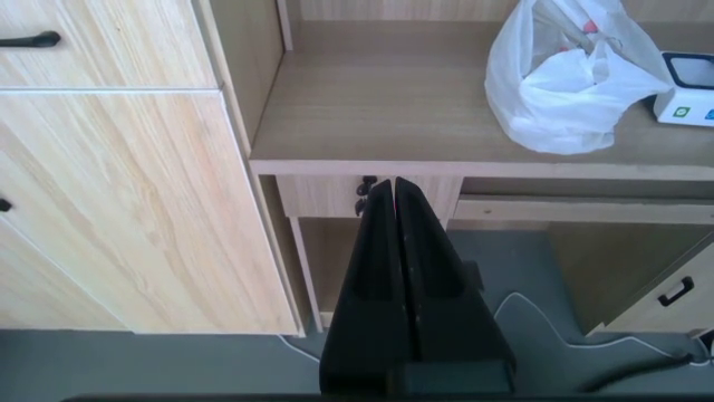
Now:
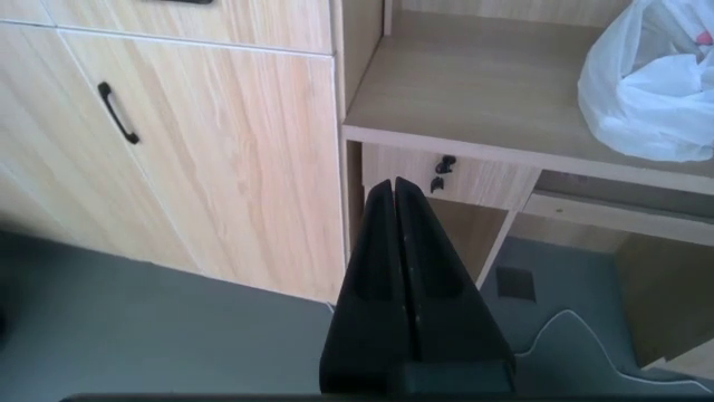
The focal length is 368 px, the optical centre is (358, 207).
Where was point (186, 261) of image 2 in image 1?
[110, 321]
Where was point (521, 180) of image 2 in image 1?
[446, 189]
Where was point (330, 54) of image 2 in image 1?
[217, 87]
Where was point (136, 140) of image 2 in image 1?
[8, 206]
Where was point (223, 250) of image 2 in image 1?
[149, 304]
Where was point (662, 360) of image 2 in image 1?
[601, 325]
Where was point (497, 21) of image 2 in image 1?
[401, 24]
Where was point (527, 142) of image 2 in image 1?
[444, 151]
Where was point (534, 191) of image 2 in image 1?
[461, 197]
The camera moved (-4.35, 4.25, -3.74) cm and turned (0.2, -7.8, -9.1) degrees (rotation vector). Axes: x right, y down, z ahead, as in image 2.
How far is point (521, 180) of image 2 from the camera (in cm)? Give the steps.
Match in image 1: (446, 189)
Lens distortion: small
Without the rotation = (446, 189) rotated by (-0.2, 7.8, 9.1) degrees = (503, 208)
Parallax in y = 208 - 180 = 28 px
Pixels from centre = 208 - 207 = 1 px
Depth = (focal length × move down - pixels from centre × move ahead) / parallax = (368 × 4.25 - 1 × (-3.74)) / 28 = (1564 - (-3.74)) / 28 = 1567.74 / 28 = 56.0 cm
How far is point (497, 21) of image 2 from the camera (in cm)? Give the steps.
Match in image 1: (401, 24)
Lens distortion: small
Without the rotation = (401, 24) rotated by (-0.2, 7.8, 9.1) degrees = (482, 33)
Parallax in x = 482 - 497 = -15 px
Pixels from centre = 482 - 358 = 124 px
Depth = (focal length × move right - pixels from centre × move ahead) / parallax = (368 × (-4.35) - 124 × (-3.74)) / (-15) = (-1600.8 - (-463.76)) / (-15) = -1137.04 / (-15) = 75.8 cm
